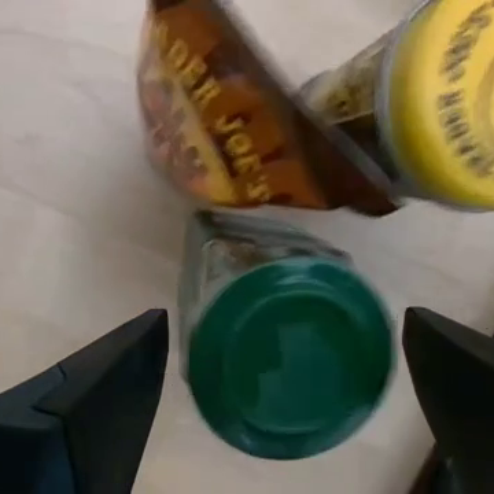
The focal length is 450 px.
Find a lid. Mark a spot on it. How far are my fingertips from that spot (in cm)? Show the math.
Where the fingertips would meet: pixel (291, 324), depth ≈ 10.9 cm
Lid: pixel (288, 371), depth ≈ 8.9 cm
Ahead = object depth − fingertip depth = 8.9 − 10.9 = -2.0 cm
Right of the fingertips ≈ -0.3 cm
Down from the fingertips ≈ 0.6 cm
Straight-line distance = √(ahead² + right² + down²) = √((-2.0)² + (-0.3)² + 0.6²) = 2.1 cm
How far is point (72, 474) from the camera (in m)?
0.06
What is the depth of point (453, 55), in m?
0.08
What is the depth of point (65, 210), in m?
0.18
